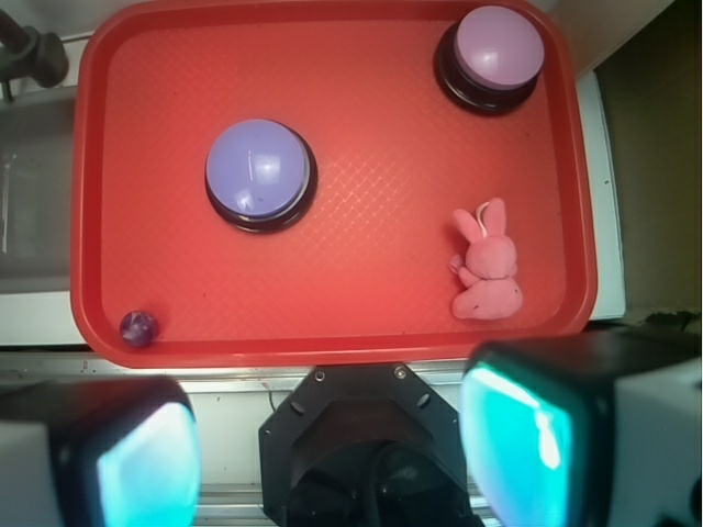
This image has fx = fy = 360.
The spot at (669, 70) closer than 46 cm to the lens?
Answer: Yes.
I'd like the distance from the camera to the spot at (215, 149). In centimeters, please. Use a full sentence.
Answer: Measured from the camera, the spot at (215, 149) is 25.8 cm away.
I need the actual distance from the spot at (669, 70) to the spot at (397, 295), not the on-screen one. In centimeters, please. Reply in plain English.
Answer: Straight-line distance, the spot at (669, 70) to the spot at (397, 295): 26.9 cm.
